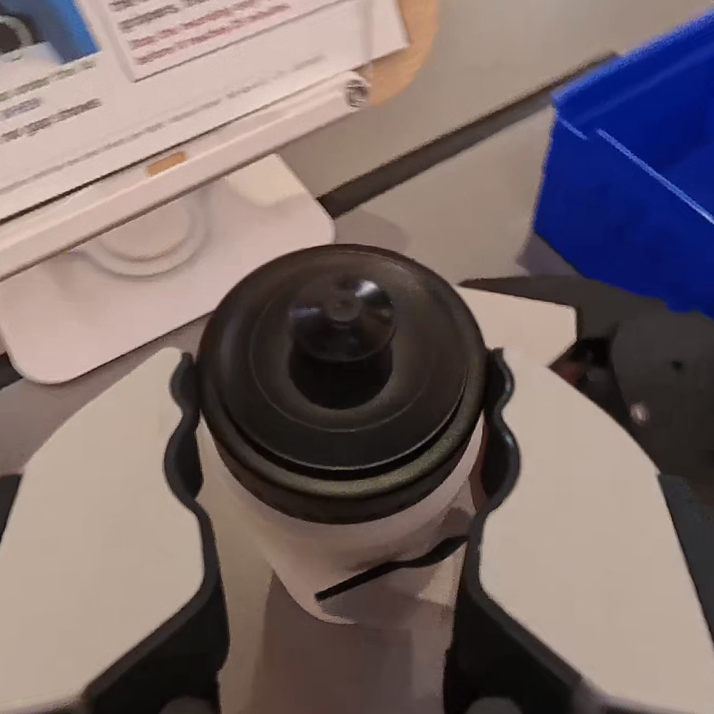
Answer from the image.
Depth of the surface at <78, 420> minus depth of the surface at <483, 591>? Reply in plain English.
With the surface at <483, 591> set to zero depth, the surface at <78, 420> sits at 2.9 centimeters.
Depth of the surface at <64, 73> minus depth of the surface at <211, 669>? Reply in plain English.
With the surface at <211, 669> set to zero depth, the surface at <64, 73> sits at 17.0 centimeters.
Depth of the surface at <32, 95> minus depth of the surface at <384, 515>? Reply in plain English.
With the surface at <384, 515> set to zero depth, the surface at <32, 95> sits at 11.7 centimeters.
